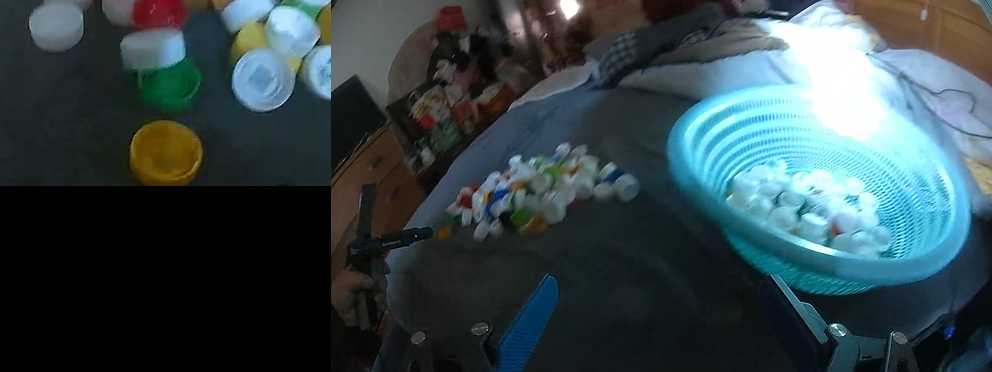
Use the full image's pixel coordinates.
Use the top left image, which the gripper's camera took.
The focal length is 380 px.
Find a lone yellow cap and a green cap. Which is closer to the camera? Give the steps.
Lone yellow cap: at (165, 154), depth ≈ 15.9 cm
Green cap: at (169, 85), depth ≈ 17.9 cm
Depths: 15.9 < 17.9
Answer: lone yellow cap
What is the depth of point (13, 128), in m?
0.165
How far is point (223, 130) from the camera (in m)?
0.176
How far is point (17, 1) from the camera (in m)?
0.218
